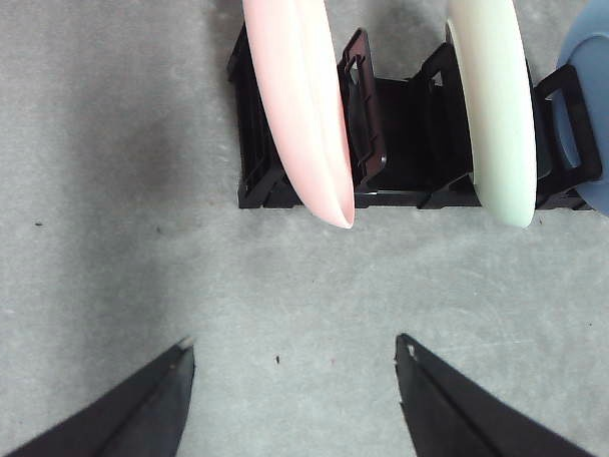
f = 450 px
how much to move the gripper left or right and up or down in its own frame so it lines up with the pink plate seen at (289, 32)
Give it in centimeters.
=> 0.4 centimeters left / 8.8 centimeters up
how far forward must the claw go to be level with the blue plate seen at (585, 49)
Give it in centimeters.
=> 31.3 centimeters
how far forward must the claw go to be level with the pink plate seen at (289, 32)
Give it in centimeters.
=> 13.8 centimeters
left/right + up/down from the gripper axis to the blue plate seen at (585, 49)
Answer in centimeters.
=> 24.4 centimeters right / 8.8 centimeters up
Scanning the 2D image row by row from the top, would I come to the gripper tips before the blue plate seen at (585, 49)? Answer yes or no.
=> no
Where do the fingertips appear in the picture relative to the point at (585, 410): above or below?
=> above
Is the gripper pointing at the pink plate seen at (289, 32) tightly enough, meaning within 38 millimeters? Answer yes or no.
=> no
